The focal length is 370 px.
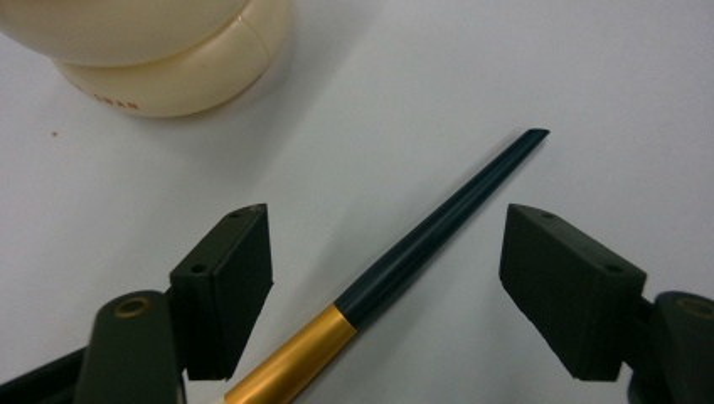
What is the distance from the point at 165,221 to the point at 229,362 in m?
0.10

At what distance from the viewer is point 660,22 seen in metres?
0.15

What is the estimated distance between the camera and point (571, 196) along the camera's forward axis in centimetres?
13.7

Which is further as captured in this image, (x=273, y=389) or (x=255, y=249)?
(x=273, y=389)

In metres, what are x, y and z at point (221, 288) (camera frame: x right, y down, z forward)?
(-0.025, 0.016, 0.067)

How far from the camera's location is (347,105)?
0.507ft

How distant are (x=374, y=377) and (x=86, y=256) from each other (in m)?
0.12

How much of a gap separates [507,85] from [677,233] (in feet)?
0.27

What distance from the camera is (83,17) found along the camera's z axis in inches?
3.98

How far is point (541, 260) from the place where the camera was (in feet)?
0.27

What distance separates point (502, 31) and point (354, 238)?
0.11 metres

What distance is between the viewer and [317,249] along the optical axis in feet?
0.46

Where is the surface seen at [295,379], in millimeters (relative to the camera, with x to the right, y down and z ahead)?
(-20, 57, 118)

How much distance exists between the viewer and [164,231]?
0.14 metres

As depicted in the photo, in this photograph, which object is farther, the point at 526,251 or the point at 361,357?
the point at 361,357

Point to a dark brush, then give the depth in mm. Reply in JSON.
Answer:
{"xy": [438, 228], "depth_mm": 130}

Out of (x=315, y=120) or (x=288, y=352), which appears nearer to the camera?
(x=288, y=352)

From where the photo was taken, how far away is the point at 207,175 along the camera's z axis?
150 millimetres
